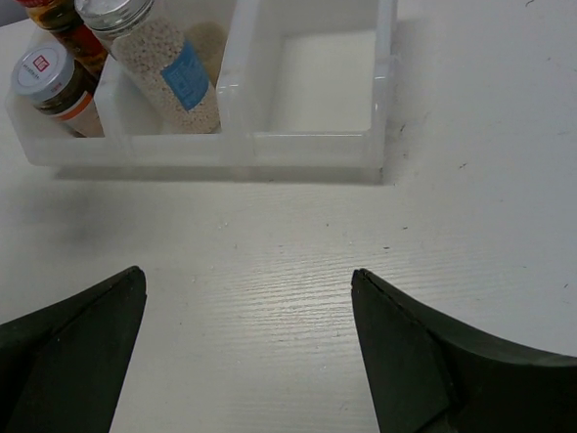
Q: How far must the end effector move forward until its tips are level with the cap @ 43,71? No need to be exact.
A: 25 centimeters
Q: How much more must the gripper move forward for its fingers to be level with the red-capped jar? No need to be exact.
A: 28 centimeters
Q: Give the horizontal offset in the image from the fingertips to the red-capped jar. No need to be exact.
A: left: 18 centimeters
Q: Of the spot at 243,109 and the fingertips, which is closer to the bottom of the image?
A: the fingertips
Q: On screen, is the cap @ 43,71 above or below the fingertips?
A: above
